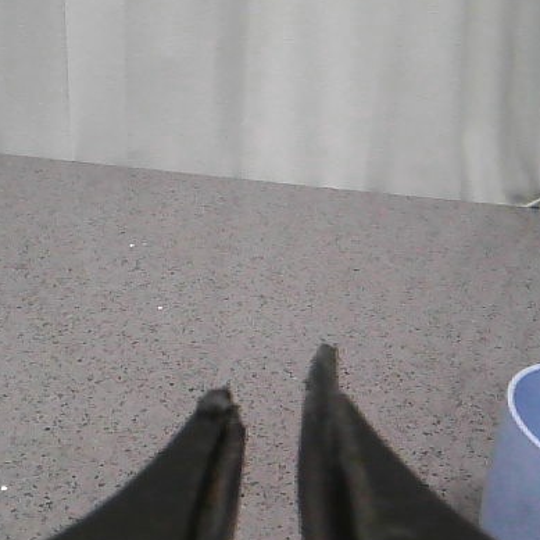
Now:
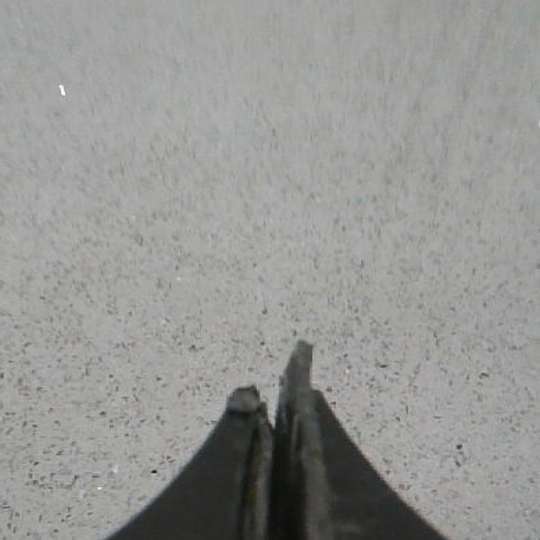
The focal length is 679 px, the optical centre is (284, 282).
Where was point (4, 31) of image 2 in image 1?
[117, 245]
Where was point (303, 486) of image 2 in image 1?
on the gripper
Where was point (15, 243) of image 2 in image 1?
[95, 446]
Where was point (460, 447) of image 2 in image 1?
out of view
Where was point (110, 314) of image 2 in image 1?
hidden
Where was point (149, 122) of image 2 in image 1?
[232, 345]
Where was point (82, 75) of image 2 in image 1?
[178, 293]
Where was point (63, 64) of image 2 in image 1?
[163, 281]
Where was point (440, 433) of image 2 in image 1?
out of view
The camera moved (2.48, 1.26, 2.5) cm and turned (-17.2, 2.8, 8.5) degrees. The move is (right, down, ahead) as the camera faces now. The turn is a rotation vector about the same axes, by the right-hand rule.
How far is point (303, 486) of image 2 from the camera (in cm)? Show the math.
Match in image 1: it moves with the camera, so can't triangulate
Estimated depth ≈ 8.8 cm
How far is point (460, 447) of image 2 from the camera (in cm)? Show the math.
Match in image 1: out of view, so can't triangulate
Estimated depth ≈ 29.1 cm
